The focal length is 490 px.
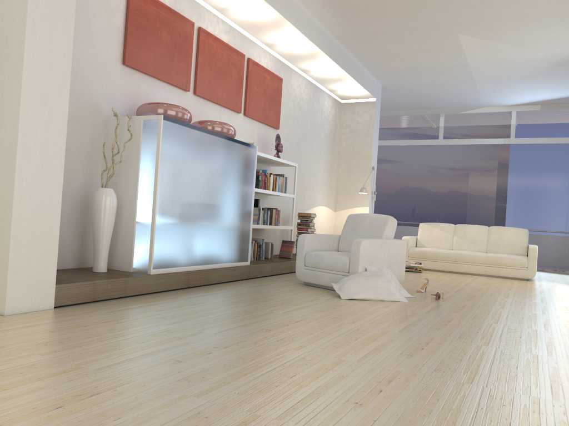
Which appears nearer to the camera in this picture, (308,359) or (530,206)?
(308,359)

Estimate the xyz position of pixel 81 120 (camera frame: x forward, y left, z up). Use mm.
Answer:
(4354, 1795, 822)

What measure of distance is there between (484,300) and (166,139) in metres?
3.65

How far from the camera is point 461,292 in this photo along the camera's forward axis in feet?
19.0

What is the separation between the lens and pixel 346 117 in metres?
9.96

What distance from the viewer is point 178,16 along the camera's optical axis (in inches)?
212

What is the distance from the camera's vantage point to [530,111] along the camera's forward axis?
427 inches

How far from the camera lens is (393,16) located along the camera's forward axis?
6698 mm

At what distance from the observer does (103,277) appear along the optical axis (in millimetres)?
3901

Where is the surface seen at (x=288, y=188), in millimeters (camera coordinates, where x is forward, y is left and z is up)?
(8060, -59, 395)

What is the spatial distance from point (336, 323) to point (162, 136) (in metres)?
2.20

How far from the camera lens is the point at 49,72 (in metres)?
3.25

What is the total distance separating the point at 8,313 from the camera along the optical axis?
10.1ft

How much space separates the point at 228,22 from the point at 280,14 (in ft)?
2.35

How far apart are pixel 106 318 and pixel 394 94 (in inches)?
348

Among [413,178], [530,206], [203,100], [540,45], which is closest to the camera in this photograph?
[203,100]

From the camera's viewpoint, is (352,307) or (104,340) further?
(352,307)

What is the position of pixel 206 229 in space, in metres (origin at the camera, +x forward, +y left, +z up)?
(4.96, 0.78, -0.17)

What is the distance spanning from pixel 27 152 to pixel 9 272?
30.1 inches

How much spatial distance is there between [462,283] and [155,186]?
4600 mm

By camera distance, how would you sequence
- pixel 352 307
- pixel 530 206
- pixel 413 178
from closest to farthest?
pixel 352 307 → pixel 530 206 → pixel 413 178

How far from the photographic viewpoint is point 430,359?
2.70m

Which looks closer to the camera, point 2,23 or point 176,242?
point 2,23
